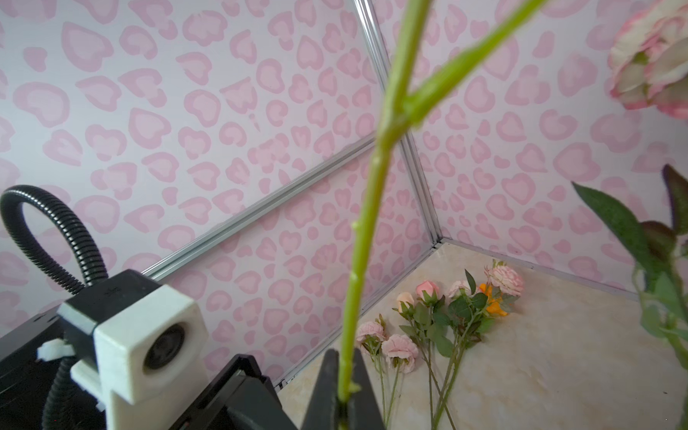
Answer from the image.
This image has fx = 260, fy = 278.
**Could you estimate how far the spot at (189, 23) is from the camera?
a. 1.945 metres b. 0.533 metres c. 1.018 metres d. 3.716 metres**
b

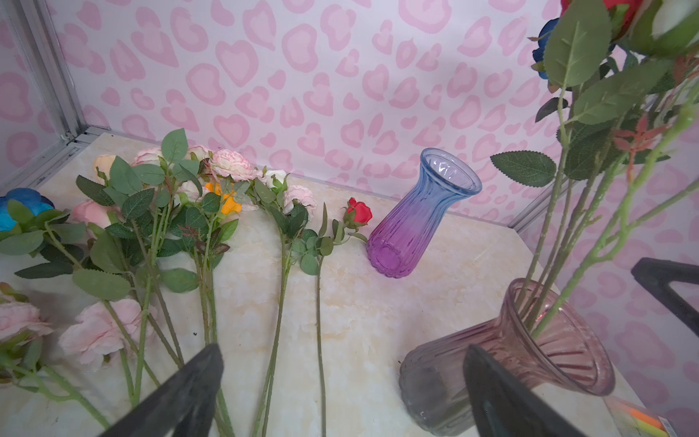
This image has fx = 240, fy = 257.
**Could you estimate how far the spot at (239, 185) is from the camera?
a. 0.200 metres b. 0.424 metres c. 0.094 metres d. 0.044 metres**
b

